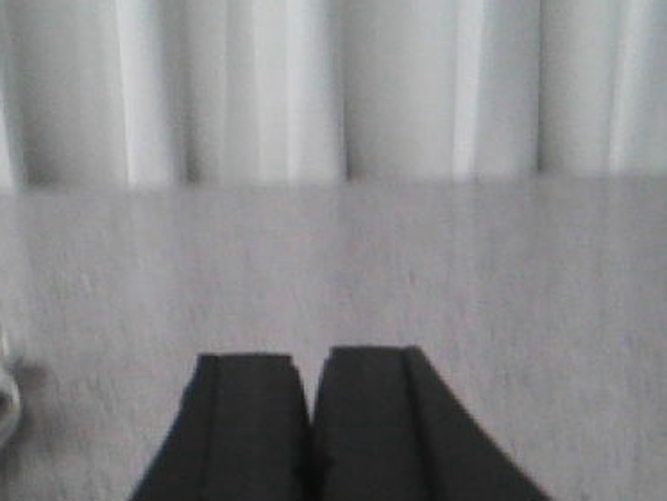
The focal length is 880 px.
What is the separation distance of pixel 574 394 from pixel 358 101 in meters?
0.40

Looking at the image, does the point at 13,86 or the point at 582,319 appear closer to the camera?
the point at 582,319

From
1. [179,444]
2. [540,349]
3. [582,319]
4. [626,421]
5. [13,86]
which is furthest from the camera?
[13,86]

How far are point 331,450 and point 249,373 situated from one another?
16 mm

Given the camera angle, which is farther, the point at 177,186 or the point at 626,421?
the point at 177,186

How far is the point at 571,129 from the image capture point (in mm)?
733

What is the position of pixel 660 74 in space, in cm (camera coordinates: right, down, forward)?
(25.7, -13.9, 70.3)

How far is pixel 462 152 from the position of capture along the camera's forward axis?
0.73 m

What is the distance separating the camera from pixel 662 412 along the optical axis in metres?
0.38

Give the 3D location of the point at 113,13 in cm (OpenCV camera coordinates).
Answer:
(-17.6, -18.9, 68.6)

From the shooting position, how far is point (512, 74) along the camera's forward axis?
2.324 feet

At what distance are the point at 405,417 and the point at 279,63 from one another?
636 millimetres

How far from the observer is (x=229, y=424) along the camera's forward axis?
94 millimetres

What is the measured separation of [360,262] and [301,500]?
18.19 inches

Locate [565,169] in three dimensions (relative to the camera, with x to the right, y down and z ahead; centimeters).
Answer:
(19.3, -6.8, 74.1)

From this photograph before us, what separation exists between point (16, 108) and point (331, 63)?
0.851 feet

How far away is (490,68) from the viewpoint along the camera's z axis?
2.306ft

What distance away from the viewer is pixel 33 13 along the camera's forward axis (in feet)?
2.27

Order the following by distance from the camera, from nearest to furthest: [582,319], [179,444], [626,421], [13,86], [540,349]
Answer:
[179,444], [626,421], [540,349], [582,319], [13,86]

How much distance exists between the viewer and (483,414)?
0.38 metres

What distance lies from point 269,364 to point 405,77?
0.65 m

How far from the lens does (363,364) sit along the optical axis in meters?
0.11
